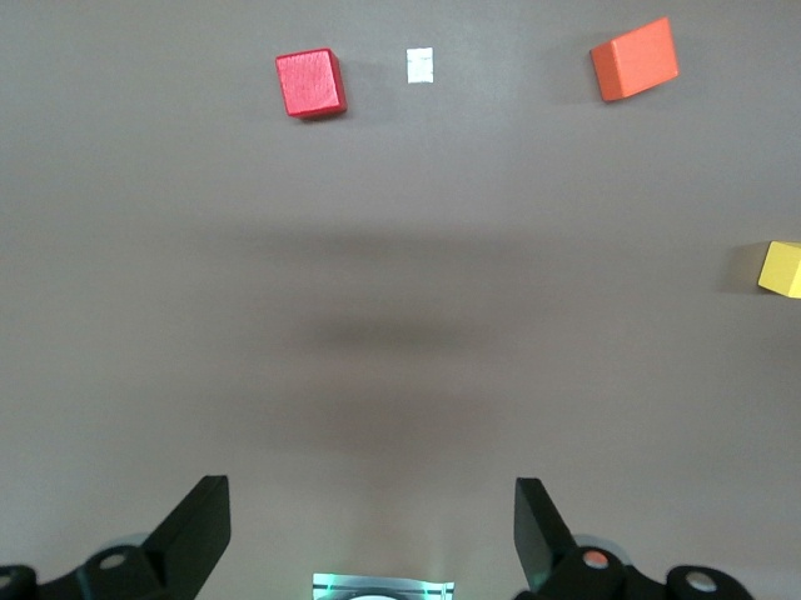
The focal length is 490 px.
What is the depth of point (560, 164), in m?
0.486
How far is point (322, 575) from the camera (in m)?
0.669
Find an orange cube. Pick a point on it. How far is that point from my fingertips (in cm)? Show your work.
Where the fingertips would meet: pixel (373, 488), depth ~ 16.4 cm
Orange cube: pixel (635, 60), depth ~ 41.3 cm
Ahead = object depth - fingertip depth = 41.3 - 16.4 = 24.9 cm
Right of the fingertips ~ 20.8 cm
Down from the fingertips ~ -27.3 cm
Straight-line distance = sqrt(ahead**2 + right**2 + down**2) = sqrt(24.9**2 + 20.8**2 + (-27.3)**2) = 42.4 cm
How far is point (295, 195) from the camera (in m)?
0.497
